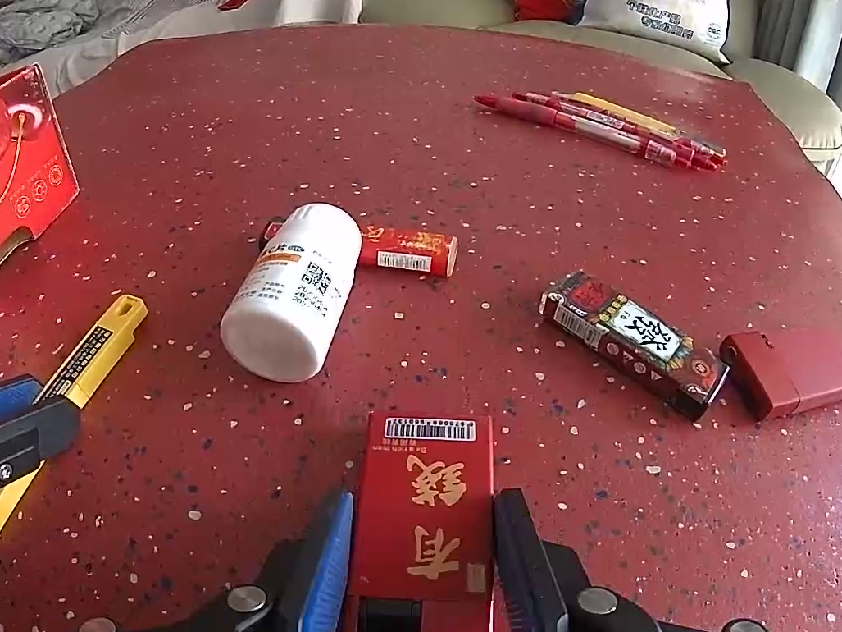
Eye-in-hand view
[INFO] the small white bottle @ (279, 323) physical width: 3 centimetres
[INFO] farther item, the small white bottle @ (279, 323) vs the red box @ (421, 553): The small white bottle
